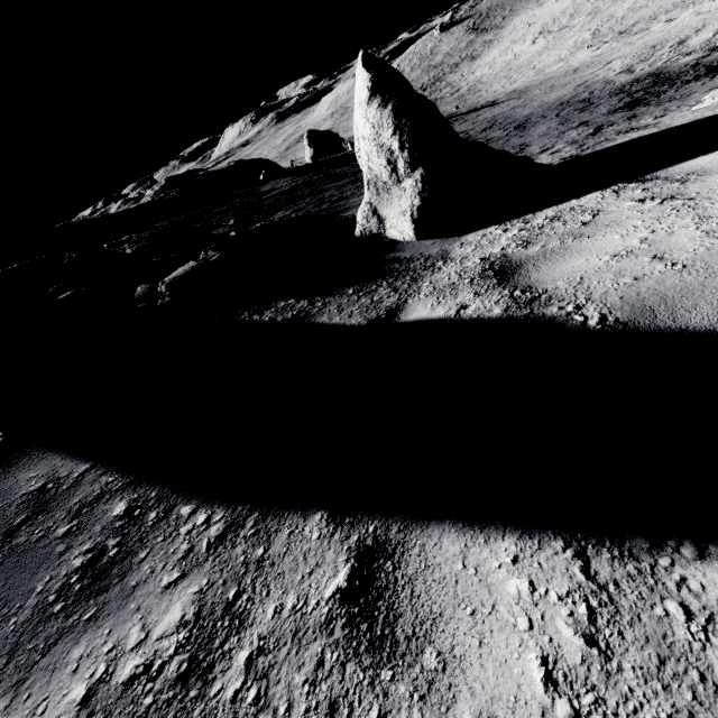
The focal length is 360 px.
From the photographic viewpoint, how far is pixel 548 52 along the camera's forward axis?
46.0m

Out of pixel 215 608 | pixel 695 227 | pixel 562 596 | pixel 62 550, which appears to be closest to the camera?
pixel 562 596

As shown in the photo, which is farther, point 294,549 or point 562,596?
point 294,549

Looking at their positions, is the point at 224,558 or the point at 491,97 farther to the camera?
the point at 491,97

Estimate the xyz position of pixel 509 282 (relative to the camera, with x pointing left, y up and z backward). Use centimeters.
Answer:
(-122, 62, -290)

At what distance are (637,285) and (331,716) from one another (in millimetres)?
2486

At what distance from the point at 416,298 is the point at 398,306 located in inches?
7.4

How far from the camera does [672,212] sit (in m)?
2.79

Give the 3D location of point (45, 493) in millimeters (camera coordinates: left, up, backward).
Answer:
(1965, -840, -2250)

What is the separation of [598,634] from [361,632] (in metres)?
0.67

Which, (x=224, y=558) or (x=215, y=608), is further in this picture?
(x=224, y=558)

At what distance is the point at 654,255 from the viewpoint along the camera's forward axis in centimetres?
232

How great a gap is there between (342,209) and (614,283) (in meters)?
7.92

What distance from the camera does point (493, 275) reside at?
125 inches

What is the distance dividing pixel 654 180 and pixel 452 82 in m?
82.7

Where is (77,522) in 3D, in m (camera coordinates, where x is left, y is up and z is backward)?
(1.57, -0.91, -2.00)

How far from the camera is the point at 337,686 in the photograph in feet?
3.48

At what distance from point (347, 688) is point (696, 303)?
2252 millimetres

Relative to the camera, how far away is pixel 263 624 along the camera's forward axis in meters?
1.30

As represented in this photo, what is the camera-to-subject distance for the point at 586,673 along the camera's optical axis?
2.91 ft

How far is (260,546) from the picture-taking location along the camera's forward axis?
1.59m

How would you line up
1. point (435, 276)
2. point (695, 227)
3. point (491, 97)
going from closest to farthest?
1. point (695, 227)
2. point (435, 276)
3. point (491, 97)

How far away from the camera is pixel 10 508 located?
2.18 m
